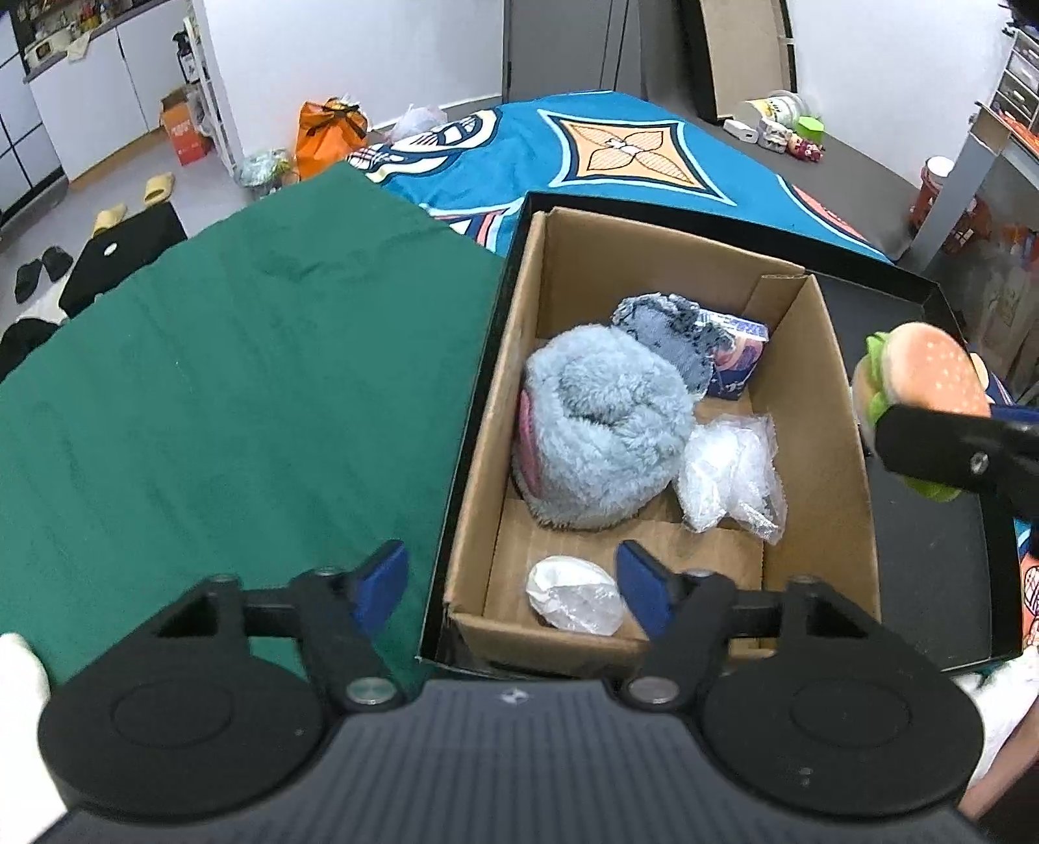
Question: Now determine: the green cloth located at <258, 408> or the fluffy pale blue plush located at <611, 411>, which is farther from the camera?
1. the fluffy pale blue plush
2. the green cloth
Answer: 2

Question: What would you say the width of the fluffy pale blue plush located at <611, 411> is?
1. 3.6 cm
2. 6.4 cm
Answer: 2

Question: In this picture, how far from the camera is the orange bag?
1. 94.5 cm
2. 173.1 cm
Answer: 1

